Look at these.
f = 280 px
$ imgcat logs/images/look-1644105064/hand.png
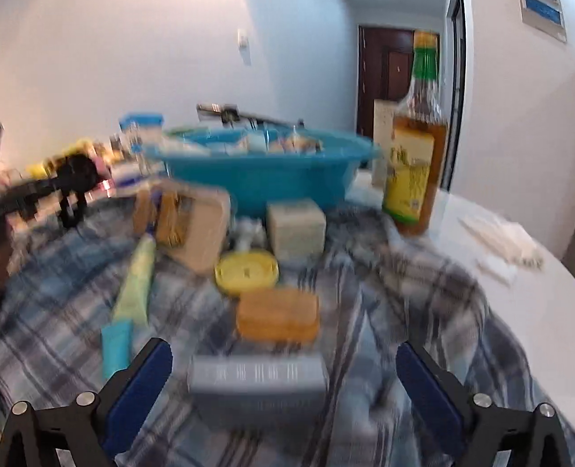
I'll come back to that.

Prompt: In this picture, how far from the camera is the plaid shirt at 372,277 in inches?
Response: 9.8

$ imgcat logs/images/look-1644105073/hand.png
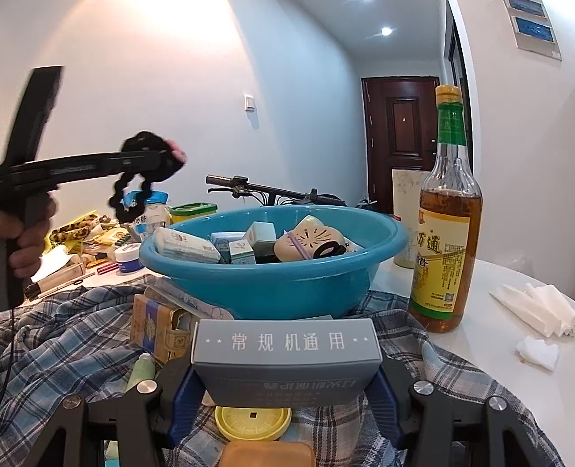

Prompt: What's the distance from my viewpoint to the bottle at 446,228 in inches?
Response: 9.4

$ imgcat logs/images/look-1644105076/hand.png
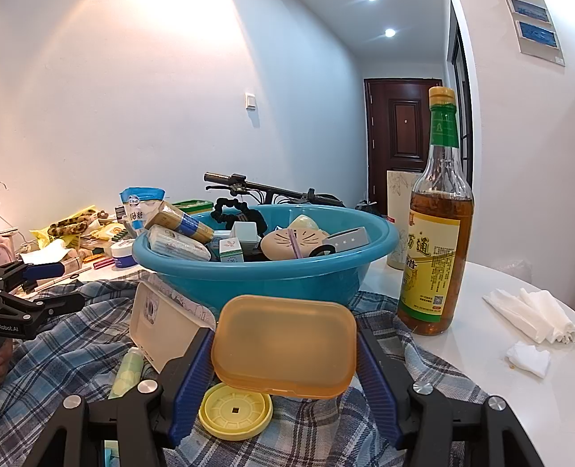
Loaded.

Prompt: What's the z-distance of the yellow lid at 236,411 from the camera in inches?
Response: 6.9

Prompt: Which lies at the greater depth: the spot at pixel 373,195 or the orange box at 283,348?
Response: spot at pixel 373,195

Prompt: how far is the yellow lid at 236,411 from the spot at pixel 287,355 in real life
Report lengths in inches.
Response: 4.8

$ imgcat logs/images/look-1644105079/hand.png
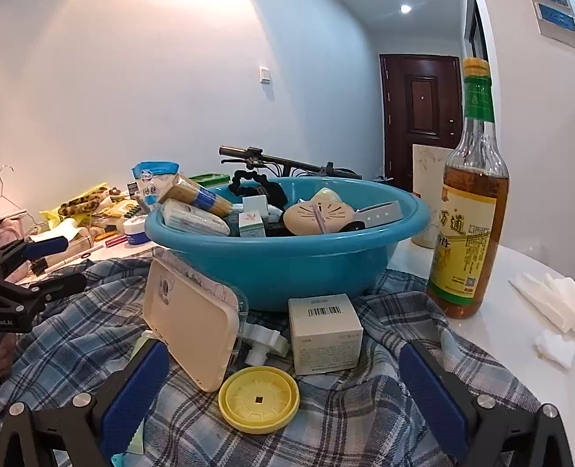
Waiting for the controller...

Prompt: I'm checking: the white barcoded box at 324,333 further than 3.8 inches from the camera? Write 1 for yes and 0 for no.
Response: 1

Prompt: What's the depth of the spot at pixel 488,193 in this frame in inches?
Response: 7.7

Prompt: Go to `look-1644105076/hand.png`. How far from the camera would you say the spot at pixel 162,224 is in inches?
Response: 13.1

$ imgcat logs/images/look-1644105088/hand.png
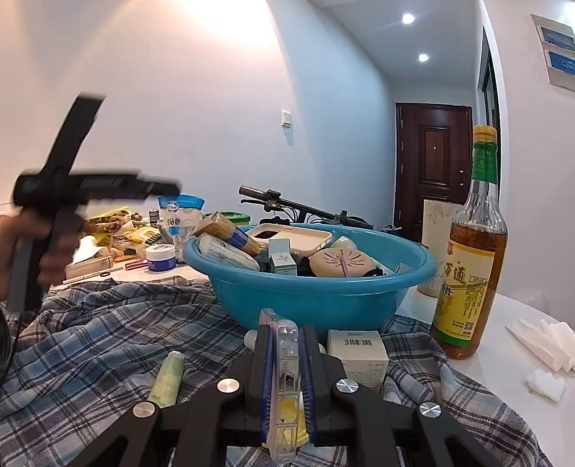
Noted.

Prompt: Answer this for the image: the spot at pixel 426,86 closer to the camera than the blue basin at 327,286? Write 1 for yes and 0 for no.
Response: 0

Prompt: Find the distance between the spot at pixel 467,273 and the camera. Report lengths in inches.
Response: 9.4

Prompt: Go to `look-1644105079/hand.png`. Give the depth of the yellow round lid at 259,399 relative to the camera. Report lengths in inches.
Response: 6.7

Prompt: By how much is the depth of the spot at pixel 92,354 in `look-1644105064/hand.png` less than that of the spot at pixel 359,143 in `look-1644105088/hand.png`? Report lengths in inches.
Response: 93.4

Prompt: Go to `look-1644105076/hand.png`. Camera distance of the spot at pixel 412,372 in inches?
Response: 6.4

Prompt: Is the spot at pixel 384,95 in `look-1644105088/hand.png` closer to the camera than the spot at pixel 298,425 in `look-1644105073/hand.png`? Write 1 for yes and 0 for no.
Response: 0

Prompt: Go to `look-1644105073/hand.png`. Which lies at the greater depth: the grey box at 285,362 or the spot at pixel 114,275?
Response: spot at pixel 114,275

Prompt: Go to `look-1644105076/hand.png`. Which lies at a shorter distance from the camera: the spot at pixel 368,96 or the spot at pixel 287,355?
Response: spot at pixel 287,355

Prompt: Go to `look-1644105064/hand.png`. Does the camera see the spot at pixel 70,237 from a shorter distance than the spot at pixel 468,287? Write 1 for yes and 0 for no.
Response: 0

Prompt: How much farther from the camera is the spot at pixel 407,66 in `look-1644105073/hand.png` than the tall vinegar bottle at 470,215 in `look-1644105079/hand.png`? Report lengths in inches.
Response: 117.8

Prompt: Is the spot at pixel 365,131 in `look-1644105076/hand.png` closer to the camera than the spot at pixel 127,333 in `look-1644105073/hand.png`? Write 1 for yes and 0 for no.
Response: 0

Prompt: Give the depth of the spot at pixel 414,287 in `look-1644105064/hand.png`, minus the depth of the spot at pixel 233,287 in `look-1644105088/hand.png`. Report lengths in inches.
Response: -2.6

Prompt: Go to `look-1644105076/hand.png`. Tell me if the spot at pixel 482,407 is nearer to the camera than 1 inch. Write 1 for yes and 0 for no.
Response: 0

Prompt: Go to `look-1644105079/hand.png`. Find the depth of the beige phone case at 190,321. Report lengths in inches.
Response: 8.3

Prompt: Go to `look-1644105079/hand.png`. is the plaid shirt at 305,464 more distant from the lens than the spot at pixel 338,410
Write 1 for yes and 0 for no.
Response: 0

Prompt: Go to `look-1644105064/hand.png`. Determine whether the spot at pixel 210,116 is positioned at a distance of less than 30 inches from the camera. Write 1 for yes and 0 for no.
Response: 0

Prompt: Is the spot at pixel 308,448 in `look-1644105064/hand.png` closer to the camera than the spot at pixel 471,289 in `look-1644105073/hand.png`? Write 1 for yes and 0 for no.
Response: 1

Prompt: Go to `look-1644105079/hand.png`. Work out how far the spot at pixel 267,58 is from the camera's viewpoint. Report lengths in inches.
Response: 53.6

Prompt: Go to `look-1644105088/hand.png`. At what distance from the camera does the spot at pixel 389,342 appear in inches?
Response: 9.7

